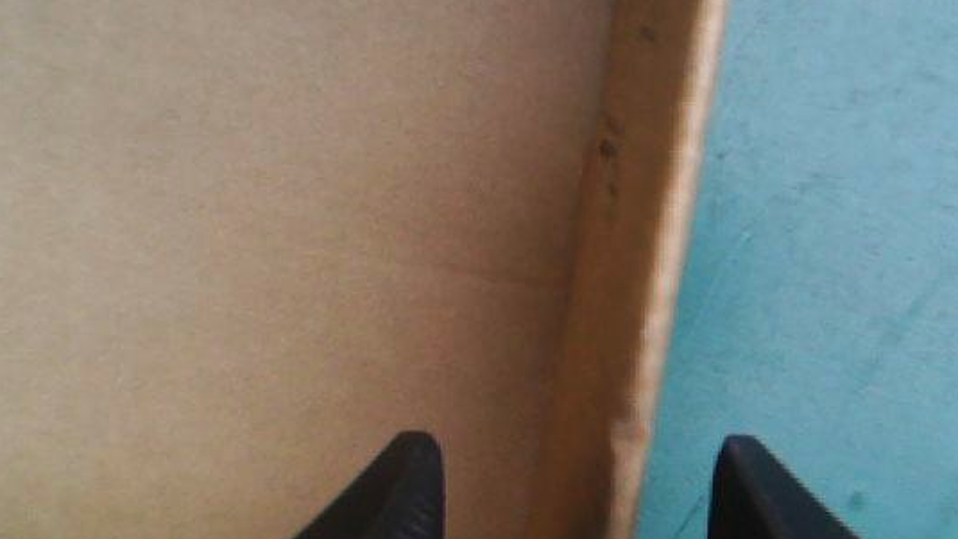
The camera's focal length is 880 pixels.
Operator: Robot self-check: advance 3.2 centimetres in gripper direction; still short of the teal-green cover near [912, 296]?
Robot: Yep
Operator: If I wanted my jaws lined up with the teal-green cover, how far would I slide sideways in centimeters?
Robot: Something like 7.5 centimetres right.
